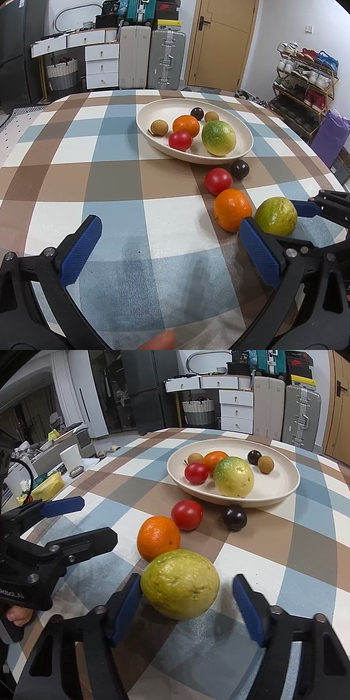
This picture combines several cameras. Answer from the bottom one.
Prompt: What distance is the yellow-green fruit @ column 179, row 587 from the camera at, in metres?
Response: The depth is 0.087 m.

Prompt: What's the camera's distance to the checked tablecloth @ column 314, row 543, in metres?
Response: Roughly 0.131 m.

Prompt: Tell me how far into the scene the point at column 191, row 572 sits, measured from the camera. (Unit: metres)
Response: The depth is 0.091 m.

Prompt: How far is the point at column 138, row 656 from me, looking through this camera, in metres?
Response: Approximately 0.096 m.

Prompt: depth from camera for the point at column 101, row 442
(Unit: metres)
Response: Roughly 2.444 m.

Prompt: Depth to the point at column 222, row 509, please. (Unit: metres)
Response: The camera is 0.188 m from the point at column 222, row 509.

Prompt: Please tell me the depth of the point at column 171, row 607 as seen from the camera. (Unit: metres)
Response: It's about 0.087 m away.

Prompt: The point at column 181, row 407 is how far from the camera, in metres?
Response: Around 1.697 m.

